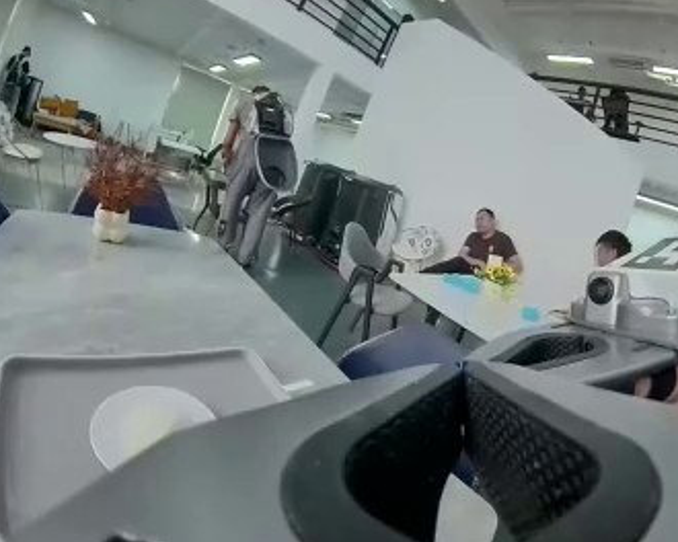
Query: Looking at this photo, is the point at column 520, row 216 or the point at column 247, row 360 farther from where the picture was taken? Format: JSON
Result: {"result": "point at column 520, row 216"}
Query: Say the depth of the point at column 508, row 323. (Unit: metres) Format: JSON
Result: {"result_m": 1.09}
Query: Is the point at column 469, row 85 less than 2 metres from the camera? Format: JSON
Result: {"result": false}
Query: Is the separation between the point at column 566, row 265 and the camera under 5 metres? Format: JSON
Result: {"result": true}
Query: Please tell me the depth of the point at column 510, row 276 as seen from the camera. (Unit: metres) Format: JSON
Result: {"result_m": 1.36}
Query: Using depth, how far is the point at column 510, row 276 from the point at column 469, row 85, in metres? Format: JSON
Result: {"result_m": 2.86}
